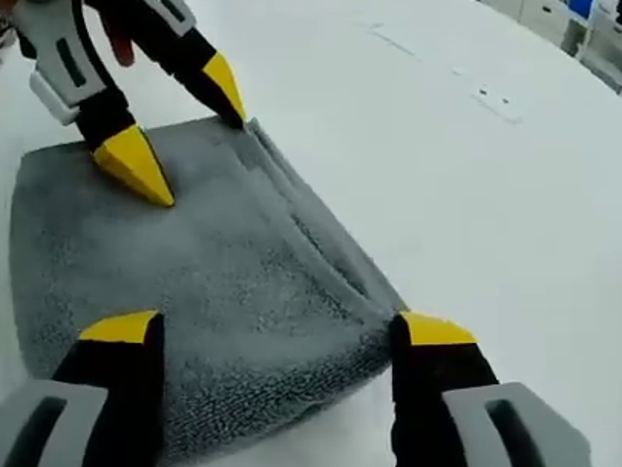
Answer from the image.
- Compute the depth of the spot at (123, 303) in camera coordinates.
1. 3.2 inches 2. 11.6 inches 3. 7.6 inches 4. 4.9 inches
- 4
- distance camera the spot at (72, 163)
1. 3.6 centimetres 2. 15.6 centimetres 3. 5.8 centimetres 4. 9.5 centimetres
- 2
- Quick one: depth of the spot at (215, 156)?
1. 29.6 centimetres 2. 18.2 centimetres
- 2
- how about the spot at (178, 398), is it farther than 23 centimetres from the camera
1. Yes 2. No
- 2
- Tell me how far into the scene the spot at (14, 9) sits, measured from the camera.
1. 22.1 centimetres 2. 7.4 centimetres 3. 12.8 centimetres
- 2
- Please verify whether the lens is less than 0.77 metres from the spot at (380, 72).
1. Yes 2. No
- 1
